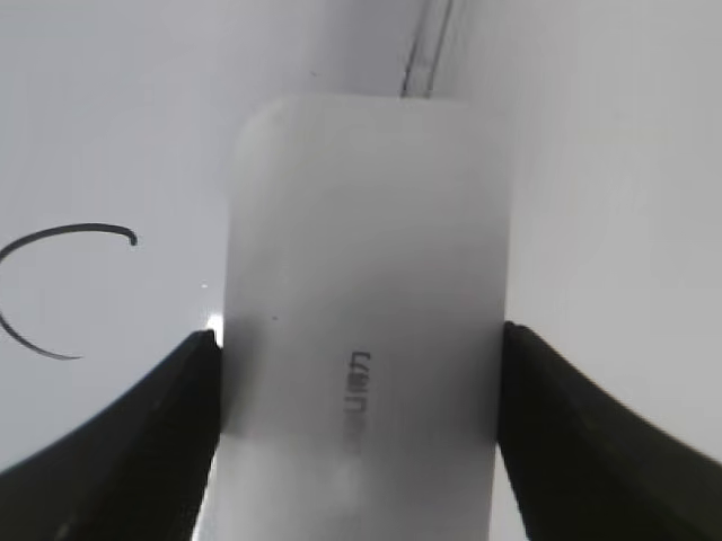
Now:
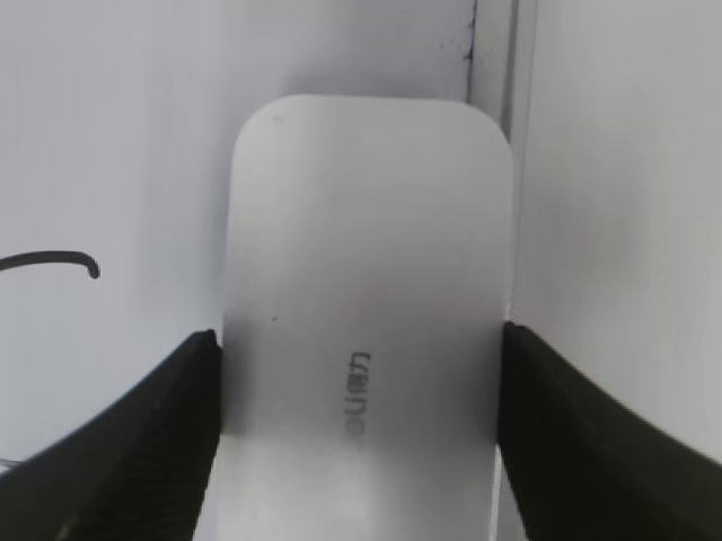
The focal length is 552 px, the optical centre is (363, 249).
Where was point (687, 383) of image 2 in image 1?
hidden
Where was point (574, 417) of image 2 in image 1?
on the gripper
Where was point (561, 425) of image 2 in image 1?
on the gripper
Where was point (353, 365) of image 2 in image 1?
moved
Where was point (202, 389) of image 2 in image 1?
on the gripper
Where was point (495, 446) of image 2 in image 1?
on the gripper
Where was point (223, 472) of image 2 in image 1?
moved
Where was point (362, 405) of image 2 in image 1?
moved
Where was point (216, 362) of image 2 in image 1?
on the gripper
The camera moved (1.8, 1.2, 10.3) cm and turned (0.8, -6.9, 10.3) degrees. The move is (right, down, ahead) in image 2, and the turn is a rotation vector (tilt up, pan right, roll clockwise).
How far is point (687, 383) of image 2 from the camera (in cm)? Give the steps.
In image 1: hidden, so can't triangulate
Depth by eye ≈ 18.2 cm
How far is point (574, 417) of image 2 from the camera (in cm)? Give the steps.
In image 1: it moves with the camera, so can't triangulate
Depth by eye ≈ 8.4 cm
